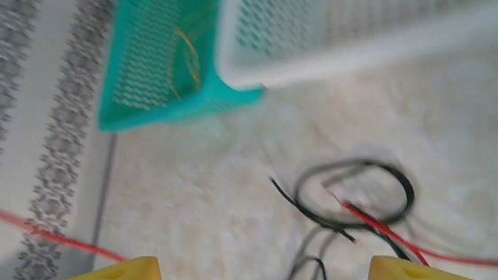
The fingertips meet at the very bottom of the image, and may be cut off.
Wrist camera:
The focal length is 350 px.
would 600 millimeters of forward travel leave the gripper short of the white basket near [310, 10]
Reply YES or NO.
NO
Is the white basket sitting left or right of the fingertips?
right
